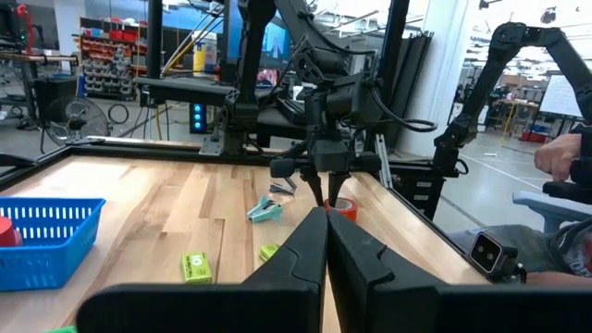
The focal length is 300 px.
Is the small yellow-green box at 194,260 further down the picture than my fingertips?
Yes.
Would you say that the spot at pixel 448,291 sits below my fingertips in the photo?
Yes.
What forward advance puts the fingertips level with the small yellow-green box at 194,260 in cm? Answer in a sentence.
The gripper's remaining advance to be level with the small yellow-green box at 194,260 is 20.7 cm.
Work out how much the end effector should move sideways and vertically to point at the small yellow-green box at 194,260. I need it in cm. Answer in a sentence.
Relative to where the gripper currently aims, the small yellow-green box at 194,260 lies 13.7 cm left and 17.3 cm down.
